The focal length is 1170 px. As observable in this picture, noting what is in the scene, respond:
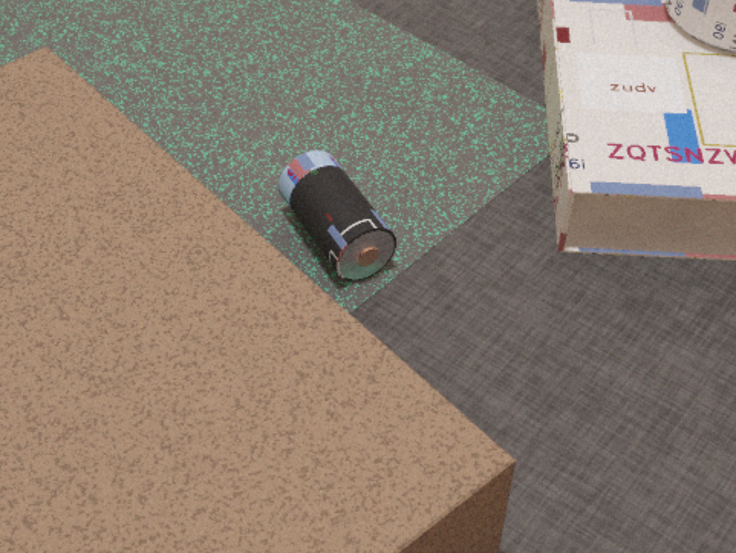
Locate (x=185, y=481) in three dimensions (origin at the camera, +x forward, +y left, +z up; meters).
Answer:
(0.322, 0.050, -0.056)

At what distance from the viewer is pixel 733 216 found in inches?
17.50

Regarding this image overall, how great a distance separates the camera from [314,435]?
13.12 inches

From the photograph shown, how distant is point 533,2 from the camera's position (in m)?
0.580

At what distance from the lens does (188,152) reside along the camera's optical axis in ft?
1.631

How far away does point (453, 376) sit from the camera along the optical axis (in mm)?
417

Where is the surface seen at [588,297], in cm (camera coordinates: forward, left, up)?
(44.4, -8.4, -0.8)

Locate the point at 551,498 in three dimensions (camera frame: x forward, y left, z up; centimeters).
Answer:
(38.2, -6.0, -7.3)

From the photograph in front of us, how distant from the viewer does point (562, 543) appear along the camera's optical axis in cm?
37.1

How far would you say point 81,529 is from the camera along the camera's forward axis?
312 mm

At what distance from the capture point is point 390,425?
33.6 cm

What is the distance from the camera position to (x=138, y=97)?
52.2 cm
